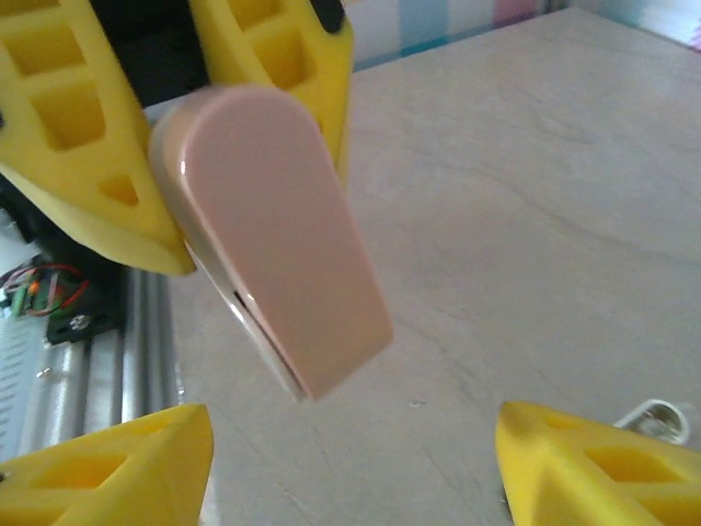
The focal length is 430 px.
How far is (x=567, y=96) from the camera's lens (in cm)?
52.9

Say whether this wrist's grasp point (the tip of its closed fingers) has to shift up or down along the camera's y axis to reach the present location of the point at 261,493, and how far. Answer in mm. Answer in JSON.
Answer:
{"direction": "down", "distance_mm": 113}

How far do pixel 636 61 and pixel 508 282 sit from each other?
0.425 m

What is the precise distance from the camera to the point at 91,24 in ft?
0.251

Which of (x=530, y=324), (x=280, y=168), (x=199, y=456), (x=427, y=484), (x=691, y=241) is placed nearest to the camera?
(x=280, y=168)

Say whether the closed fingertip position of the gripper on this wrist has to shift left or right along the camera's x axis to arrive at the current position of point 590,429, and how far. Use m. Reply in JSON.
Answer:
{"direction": "right", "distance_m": 0.042}

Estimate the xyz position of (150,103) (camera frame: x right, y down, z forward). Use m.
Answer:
(-0.062, -0.051, 0.136)

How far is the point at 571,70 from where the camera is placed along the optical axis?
0.571m

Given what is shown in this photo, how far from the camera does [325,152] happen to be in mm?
68

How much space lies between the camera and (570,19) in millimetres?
678

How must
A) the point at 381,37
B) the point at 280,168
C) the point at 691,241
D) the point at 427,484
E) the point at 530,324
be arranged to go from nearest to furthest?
the point at 280,168 < the point at 427,484 < the point at 530,324 < the point at 691,241 < the point at 381,37

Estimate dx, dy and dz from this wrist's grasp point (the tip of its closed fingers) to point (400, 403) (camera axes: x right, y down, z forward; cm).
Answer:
(3.7, 6.3, 21.1)

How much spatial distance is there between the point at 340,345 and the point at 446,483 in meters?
0.228

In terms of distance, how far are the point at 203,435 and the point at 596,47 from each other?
28.61 inches

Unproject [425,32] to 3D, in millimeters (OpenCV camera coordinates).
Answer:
(135, -392, 721)

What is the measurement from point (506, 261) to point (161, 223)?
34.4cm

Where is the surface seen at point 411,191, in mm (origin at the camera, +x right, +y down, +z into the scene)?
(70, -77, 455)

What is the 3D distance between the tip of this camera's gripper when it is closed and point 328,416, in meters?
0.224

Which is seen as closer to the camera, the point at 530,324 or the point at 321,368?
the point at 321,368

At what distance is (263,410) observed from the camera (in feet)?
1.034

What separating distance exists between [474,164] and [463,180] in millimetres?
29

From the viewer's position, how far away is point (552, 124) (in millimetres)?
497

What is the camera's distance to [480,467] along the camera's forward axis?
10.54 inches

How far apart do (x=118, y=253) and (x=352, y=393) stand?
9.98 inches

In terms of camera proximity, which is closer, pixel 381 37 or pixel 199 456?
pixel 199 456

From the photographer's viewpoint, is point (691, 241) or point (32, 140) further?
point (691, 241)

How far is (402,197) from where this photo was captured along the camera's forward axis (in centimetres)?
44.9
